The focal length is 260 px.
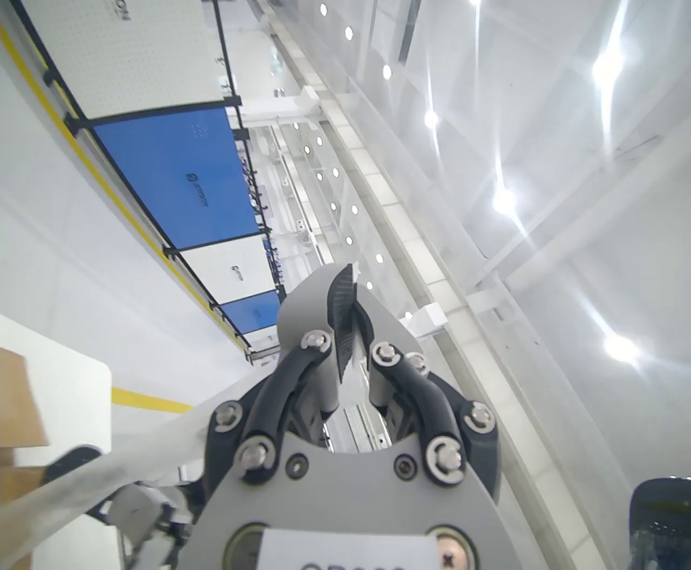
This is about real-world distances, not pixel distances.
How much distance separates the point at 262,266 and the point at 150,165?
179.3 cm

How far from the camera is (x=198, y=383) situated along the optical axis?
2.848 m

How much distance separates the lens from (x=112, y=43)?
133.4 centimetres

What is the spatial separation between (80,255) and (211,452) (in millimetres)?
2241

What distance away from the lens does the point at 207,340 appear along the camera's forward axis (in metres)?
3.491

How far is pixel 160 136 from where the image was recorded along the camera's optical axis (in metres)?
1.869

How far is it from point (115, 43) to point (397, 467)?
7.909 ft

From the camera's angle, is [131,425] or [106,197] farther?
[106,197]

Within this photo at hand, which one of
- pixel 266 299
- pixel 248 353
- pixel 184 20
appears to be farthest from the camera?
pixel 248 353

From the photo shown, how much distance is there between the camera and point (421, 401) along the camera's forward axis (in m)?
0.074

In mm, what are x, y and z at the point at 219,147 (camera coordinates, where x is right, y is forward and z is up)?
(-1123, 2106, 1157)

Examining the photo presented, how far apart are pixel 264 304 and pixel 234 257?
1.408m

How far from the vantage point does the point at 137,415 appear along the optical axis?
1.698 m

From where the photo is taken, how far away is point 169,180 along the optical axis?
2.179 m

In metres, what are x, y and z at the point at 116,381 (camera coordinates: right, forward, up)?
(-1.541, 1.592, -0.631)

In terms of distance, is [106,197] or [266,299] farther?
[266,299]

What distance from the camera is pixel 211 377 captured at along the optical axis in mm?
3297

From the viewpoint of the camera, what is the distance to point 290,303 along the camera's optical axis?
0.111 metres

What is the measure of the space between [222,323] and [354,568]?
4957 mm

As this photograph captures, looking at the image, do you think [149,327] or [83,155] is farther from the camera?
[149,327]

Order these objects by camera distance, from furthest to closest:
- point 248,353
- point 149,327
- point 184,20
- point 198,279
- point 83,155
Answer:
point 248,353 > point 198,279 > point 149,327 > point 83,155 > point 184,20

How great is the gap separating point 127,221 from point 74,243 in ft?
2.451

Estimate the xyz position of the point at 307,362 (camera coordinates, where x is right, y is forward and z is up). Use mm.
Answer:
(-15, 86, -26)
